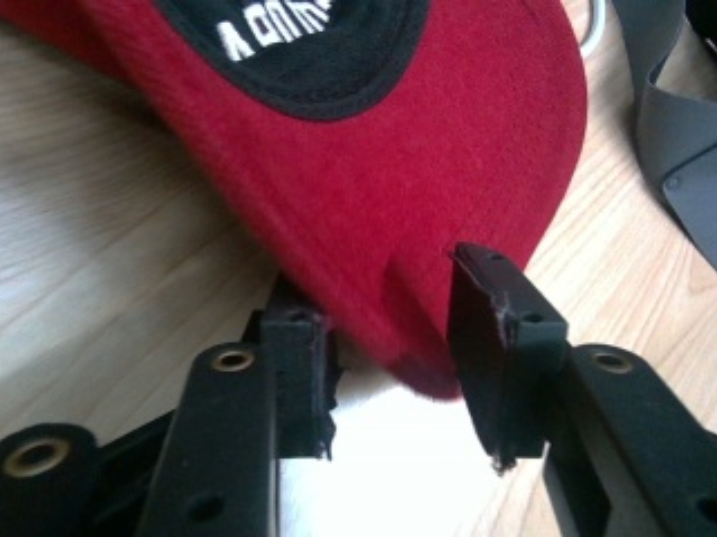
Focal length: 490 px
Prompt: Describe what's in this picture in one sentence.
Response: A black two-fingered gripper is positioned around the brim of a red cap with a dark patch and white lettering, on a light wood-grain surface with a grey strap-like item at the upper right.

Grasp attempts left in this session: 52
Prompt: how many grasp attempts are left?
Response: 52 attempts

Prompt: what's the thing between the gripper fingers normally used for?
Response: Wearing on the head

Prompt: The red cap at (x=399, y=191) farther than the tabletop at (x=16, y=224) by? Answer in a sentence.
Response: Along the optical axis, the red cap at (x=399, y=191) is offset behind the tabletop at (x=16, y=224) by 0.032 metres.

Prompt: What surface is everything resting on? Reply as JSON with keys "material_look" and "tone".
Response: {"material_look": "wood grain", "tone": "light"}

